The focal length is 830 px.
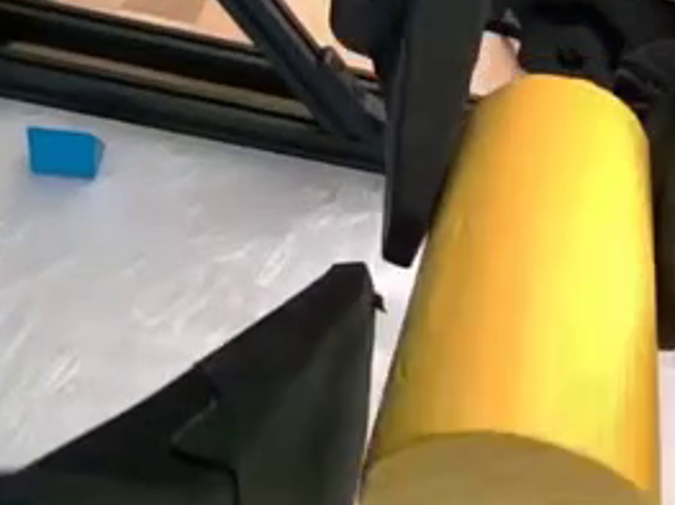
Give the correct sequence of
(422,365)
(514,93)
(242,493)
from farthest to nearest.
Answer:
(514,93), (422,365), (242,493)

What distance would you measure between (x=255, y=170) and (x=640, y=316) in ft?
1.249

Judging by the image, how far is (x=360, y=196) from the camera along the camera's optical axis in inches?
17.96

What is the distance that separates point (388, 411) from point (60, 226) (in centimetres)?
35.2

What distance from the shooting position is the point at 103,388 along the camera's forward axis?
35.4 centimetres

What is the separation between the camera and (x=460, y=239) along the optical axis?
0.097 m

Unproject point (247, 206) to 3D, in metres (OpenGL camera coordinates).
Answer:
(-0.045, 0.025, -0.438)

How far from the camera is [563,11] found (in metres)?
0.167

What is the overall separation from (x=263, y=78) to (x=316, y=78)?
5.7cm

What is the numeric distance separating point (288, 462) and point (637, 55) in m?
0.128

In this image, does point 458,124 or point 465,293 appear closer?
point 465,293

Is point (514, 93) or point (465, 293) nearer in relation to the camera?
point (465, 293)

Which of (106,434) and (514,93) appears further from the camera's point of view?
(514,93)

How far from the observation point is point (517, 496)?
7.9 cm

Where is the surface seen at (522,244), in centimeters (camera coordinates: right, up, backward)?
(2.1, 0.1, -9.1)

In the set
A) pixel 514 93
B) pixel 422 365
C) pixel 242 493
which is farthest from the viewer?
pixel 514 93

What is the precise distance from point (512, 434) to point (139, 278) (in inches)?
13.28

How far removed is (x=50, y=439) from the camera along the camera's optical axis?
335mm

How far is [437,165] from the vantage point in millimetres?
116

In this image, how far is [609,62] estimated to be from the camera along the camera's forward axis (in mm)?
168

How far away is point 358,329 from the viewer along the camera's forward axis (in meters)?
0.094

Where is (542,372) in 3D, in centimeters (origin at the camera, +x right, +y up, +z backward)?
(1.9, -1.1, -7.8)
